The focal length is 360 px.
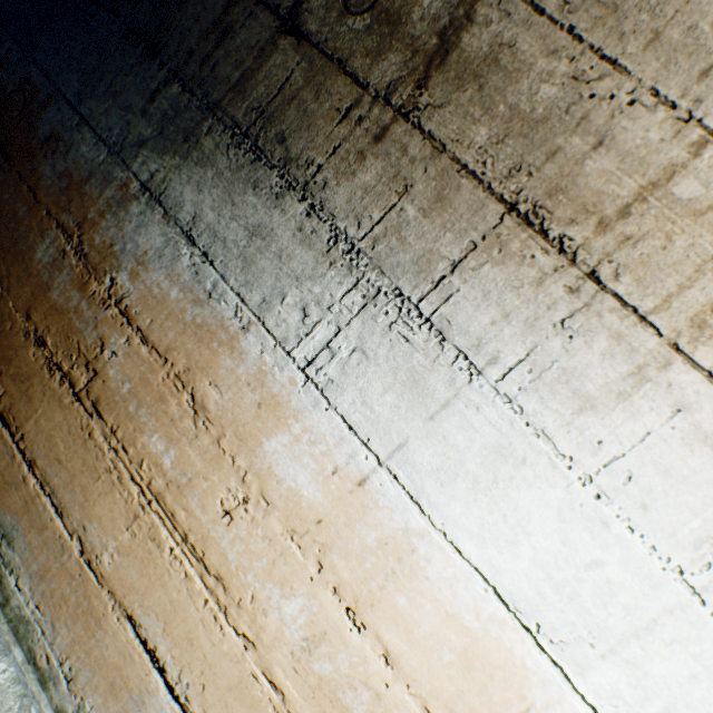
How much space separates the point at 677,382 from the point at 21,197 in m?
2.12

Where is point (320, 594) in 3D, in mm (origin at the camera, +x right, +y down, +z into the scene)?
(-99, 647, 970)

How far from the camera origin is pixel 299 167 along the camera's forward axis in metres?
1.04

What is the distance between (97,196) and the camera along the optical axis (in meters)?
1.23

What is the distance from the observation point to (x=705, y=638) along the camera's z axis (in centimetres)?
75

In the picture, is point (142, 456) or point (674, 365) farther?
point (142, 456)

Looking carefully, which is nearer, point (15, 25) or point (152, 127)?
point (152, 127)

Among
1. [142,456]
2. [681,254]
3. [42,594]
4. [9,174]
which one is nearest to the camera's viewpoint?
[681,254]

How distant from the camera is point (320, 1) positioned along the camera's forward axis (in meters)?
1.00

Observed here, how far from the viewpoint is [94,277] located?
4.01 ft

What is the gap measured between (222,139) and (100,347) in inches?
31.0

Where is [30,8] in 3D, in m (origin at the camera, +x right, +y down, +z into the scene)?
(-1.24, -1.32, 1.35)

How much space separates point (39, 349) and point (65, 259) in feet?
1.10

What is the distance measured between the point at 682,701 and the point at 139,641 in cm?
143

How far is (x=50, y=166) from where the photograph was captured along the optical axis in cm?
129

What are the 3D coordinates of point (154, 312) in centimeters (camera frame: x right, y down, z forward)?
(-65, -14, 115)

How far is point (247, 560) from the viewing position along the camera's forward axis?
3.38 feet

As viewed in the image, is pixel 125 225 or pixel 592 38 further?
pixel 125 225

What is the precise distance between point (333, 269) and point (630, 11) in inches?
31.8

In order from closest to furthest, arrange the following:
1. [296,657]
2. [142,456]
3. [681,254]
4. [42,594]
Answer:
[681,254] < [296,657] < [142,456] < [42,594]

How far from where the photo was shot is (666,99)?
0.72 metres

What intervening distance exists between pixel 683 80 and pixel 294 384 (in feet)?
3.52

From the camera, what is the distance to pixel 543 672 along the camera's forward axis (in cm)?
82
